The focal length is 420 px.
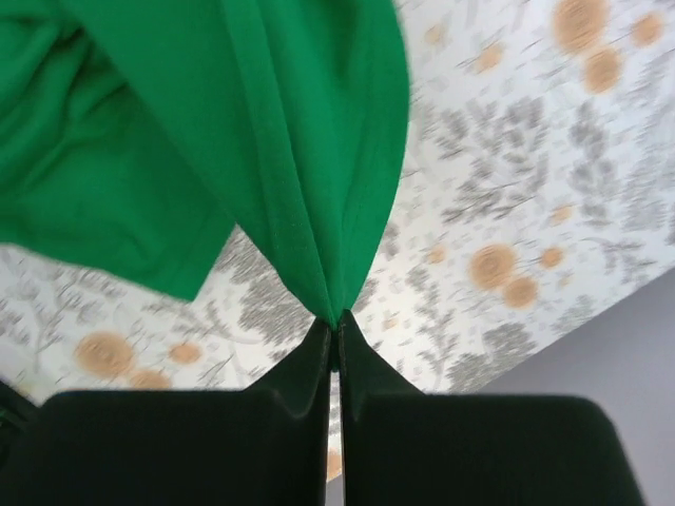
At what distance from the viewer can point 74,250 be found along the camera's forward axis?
0.243 metres

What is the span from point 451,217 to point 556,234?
97mm

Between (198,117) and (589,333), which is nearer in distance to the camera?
(198,117)

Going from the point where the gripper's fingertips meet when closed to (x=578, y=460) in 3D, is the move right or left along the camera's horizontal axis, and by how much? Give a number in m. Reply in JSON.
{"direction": "right", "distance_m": 0.019}

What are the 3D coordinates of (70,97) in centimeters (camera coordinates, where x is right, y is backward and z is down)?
(-13.7, -21.0, -8.2)

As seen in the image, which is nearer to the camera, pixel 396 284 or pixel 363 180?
pixel 363 180

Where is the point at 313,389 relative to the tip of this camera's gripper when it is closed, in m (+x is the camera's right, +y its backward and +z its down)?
(-0.003, 0.076, 0.004)

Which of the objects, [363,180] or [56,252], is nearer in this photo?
[363,180]

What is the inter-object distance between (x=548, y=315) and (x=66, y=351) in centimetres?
39.0

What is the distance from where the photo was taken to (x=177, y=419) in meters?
0.032

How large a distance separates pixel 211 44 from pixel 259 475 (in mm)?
175

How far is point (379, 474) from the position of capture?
3.0 centimetres

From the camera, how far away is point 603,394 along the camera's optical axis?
357mm

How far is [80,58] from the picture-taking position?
8.01 inches

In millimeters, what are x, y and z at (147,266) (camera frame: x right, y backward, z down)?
(-120, -259, 5)

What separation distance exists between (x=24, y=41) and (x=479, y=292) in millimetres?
333

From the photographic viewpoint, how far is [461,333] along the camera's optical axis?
1.172ft

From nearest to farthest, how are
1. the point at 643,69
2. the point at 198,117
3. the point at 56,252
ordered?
the point at 198,117
the point at 56,252
the point at 643,69

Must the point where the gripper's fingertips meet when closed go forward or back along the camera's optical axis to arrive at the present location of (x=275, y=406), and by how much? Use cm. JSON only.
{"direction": "back", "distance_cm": 11.1}

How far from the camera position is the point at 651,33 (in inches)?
11.26

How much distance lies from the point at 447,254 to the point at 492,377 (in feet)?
0.468

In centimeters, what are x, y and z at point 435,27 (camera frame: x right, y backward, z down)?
(6.1, -25.7, -14.4)

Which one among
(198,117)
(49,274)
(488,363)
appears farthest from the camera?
(488,363)

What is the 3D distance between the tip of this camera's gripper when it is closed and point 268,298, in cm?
16.7

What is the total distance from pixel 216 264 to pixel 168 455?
269 millimetres

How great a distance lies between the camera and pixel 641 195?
0.338 metres

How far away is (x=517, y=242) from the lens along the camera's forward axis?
332 millimetres
